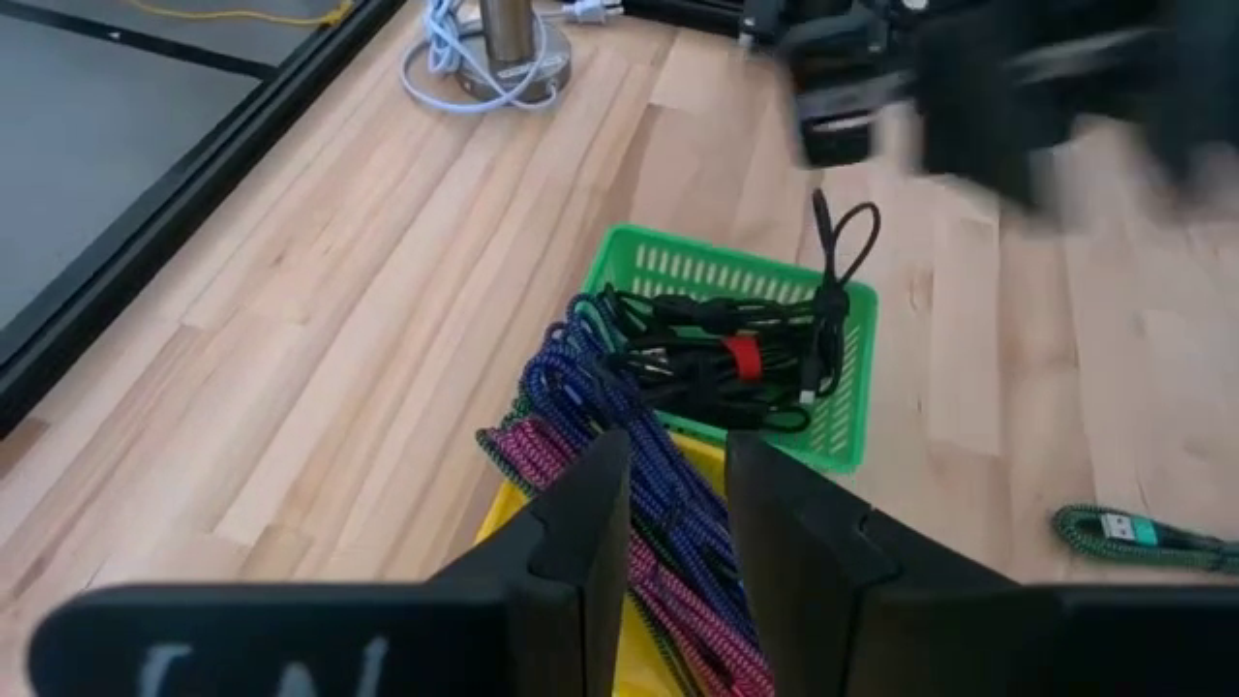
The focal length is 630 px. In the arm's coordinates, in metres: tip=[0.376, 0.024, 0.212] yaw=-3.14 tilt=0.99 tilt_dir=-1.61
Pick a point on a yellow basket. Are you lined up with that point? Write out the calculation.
Yellow basket: pixel (639, 649)
Where the gripper would land if it went straight down: (623, 681)
Offset right in the image ≈ 0.006 m
Offset up in the image ≈ 0.010 m
Image right, in the arm's axes = (cos(yaw), sin(yaw)) = (cos(-3.14), sin(-3.14)) = (-1.000, -0.002)
Image up, in the arm's axes = (-sin(yaw), cos(yaw)) = (0.002, -1.000)
Move = offset right × image right + offset up × image up = 0.006 × (-1.000, -0.002) + 0.010 × (0.002, -1.000) = (-0.006, -0.010) m
Target = tip + move = (0.376, 0.024) + (-0.006, -0.010) = (0.370, 0.014) m
Length of the move = √((-0.006)² + (-0.010)²) = 0.012 m
Lined up (within 0.02 m)? 0.012 < 0.02, so yes
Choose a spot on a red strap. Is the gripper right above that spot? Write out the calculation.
Red strap: pixel (742, 345)
Where the gripper would land if it went straight down: (623, 681)
Offset right in the image ≈ 0.059 m
Offset up in the image ≈ 0.151 m
Image right, in the arm's axes = (cos(yaw), sin(yaw)) = (cos(-3.14), sin(-3.14)) = (-1.000, -0.002)
Image up, in the arm's axes = (-sin(yaw), cos(yaw)) = (0.002, -1.000)
Move = offset right × image right + offset up × image up = 0.059 × (-1.000, -0.002) + 0.151 × (0.002, -1.000) = (-0.059, -0.151) m
Target = tip + move = (0.376, 0.024) + (-0.059, -0.151) = (0.317, -0.127) m
Length of the move = √((-0.059)² + (-0.151)²) = 0.162 m
Lined up (within 0.02 m)? 0.162 ≥ 0.02, so no
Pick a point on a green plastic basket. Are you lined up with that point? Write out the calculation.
Green plastic basket: pixel (651, 262)
Where the gripper would land if it went straight down: (623, 681)
Offset right in the image ≈ 0.013 m
Offset up in the image ≈ 0.211 m
Image right, in the arm's axes = (cos(yaw), sin(yaw)) = (cos(-3.14), sin(-3.14)) = (-1.000, -0.002)
Image up, in the arm's axes = (-sin(yaw), cos(yaw)) = (0.002, -1.000)
Move = offset right × image right + offset up × image up = 0.013 × (-1.000, -0.002) + 0.211 × (0.002, -1.000) = (-0.013, -0.211) m
Target = tip + move = (0.376, 0.024) + (-0.013, -0.211) = (0.363, -0.187) m
Length of the move = √((-0.013)² + (-0.211)²) = 0.211 m
Lined up (within 0.02 m)? 0.211 ≥ 0.02, so no
